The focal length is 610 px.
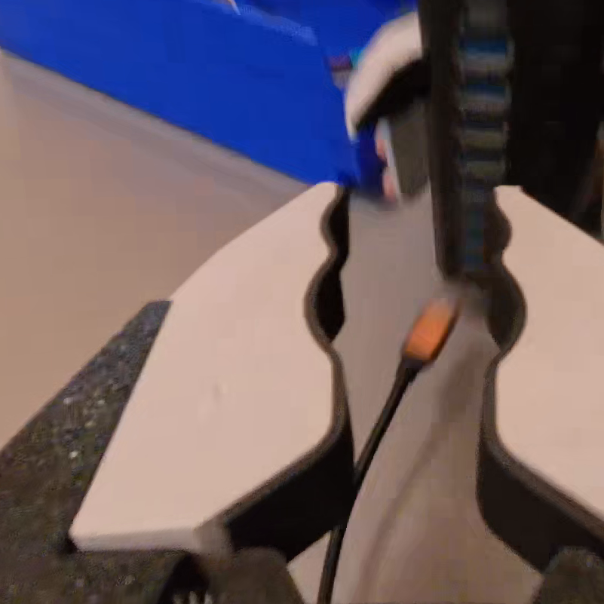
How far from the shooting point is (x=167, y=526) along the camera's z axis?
69 millimetres

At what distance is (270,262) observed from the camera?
0.339 feet

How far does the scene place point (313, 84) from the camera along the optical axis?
254 millimetres

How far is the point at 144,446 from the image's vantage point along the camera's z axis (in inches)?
3.05

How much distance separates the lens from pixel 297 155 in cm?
31.1

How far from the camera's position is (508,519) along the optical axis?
73 mm

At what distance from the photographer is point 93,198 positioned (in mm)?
341

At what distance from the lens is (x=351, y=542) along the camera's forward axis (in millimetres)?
228
